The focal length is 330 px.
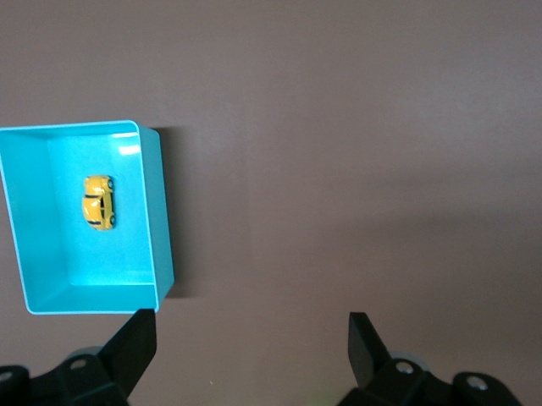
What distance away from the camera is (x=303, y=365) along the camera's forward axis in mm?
666

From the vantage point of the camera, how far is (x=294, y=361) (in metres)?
0.666

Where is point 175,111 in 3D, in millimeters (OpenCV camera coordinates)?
(-178, -174, 596)

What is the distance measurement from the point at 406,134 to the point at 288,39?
26.6cm

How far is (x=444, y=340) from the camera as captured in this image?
0.638 m

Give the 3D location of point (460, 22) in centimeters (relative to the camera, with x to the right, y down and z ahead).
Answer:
(31.1, -30.8, 54.2)

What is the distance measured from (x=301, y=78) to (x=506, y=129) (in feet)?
1.207

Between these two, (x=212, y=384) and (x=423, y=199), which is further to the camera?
(x=212, y=384)

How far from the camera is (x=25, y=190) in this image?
1.907 ft

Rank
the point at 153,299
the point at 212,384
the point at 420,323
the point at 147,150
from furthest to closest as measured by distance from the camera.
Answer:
the point at 212,384 → the point at 420,323 → the point at 153,299 → the point at 147,150

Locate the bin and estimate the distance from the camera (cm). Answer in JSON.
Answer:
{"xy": [165, 220], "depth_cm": 61.5}

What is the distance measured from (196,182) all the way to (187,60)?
0.217 meters

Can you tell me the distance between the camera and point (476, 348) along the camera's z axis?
2.089ft

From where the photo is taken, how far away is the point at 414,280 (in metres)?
0.621

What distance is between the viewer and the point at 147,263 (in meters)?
0.651

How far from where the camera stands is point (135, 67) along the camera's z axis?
1.928 feet

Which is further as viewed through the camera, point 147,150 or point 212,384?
point 212,384

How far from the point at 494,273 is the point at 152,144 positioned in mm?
669
